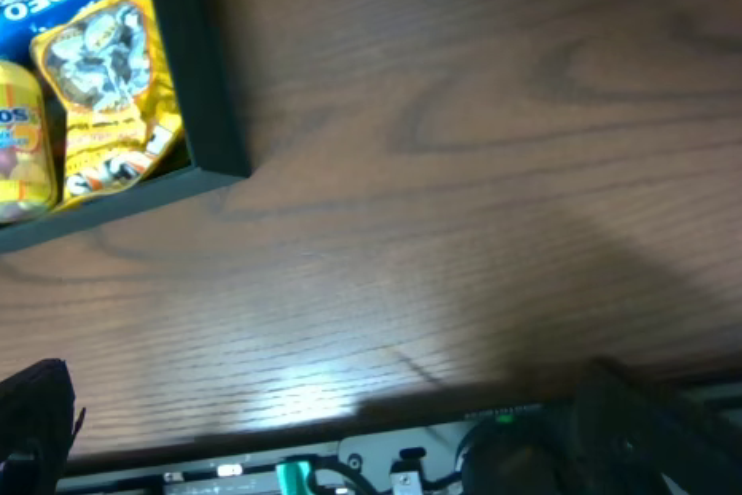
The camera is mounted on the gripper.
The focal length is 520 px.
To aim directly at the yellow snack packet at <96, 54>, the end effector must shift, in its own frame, up.
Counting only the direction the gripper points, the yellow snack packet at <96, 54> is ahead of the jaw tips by 25.8 centimetres.
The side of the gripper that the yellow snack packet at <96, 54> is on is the left.
